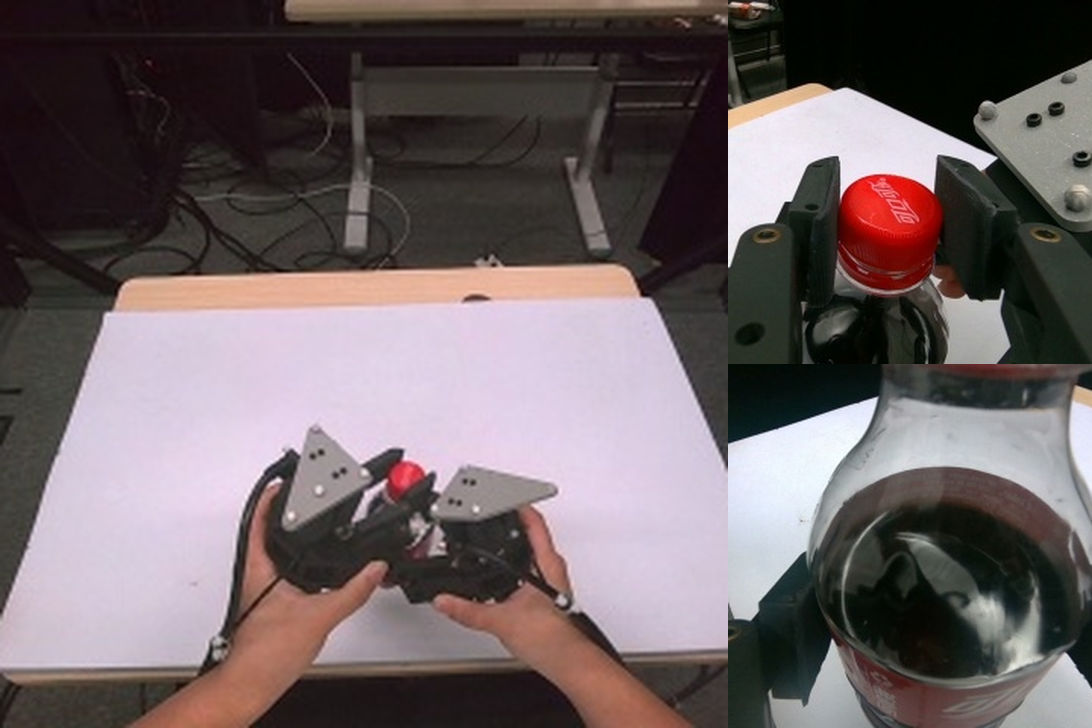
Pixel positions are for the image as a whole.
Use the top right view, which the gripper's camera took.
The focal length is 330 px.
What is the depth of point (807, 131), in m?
0.524
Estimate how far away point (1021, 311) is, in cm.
7.1
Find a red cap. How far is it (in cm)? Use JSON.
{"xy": [889, 211], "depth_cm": 9.3}
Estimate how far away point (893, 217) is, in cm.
9.1
